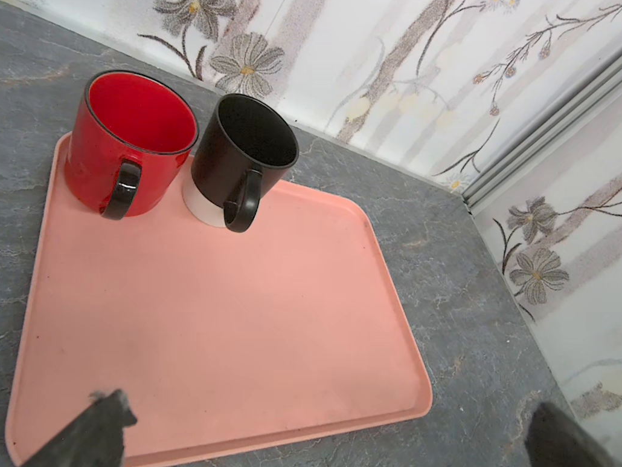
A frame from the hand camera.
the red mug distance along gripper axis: 0.22 m
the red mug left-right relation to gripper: left
